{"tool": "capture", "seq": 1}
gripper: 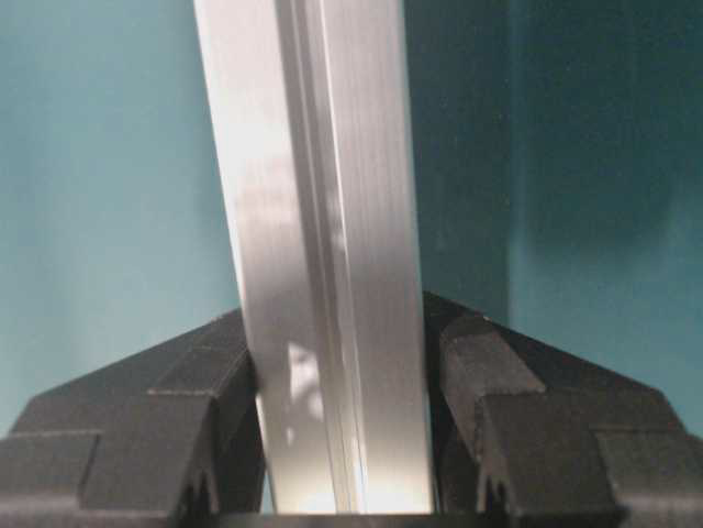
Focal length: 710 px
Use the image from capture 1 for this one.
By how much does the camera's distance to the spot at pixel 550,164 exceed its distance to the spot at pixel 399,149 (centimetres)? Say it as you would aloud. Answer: six centimetres
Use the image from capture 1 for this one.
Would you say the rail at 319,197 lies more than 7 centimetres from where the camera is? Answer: yep
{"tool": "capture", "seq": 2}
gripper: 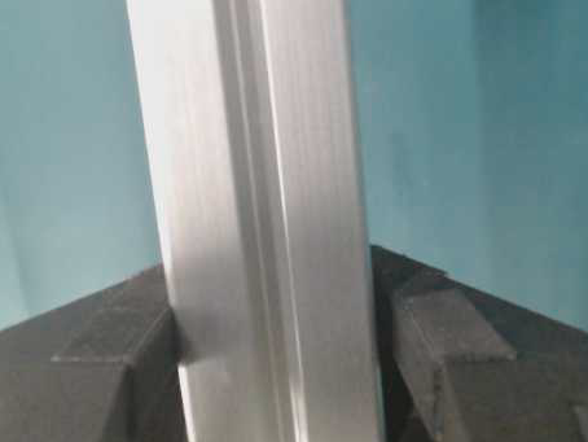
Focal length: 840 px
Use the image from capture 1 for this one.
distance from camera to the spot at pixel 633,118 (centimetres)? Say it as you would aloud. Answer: sixteen centimetres
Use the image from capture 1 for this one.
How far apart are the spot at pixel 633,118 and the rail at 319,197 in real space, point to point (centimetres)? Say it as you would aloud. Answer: nine centimetres
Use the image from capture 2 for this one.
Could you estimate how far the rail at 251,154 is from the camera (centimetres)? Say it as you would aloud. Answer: twelve centimetres
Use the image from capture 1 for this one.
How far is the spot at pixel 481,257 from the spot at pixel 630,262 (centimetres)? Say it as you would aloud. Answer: four centimetres
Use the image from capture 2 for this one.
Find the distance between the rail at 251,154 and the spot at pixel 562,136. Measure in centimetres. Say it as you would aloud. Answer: thirty-one centimetres
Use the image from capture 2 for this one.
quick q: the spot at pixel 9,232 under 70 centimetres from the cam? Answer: yep
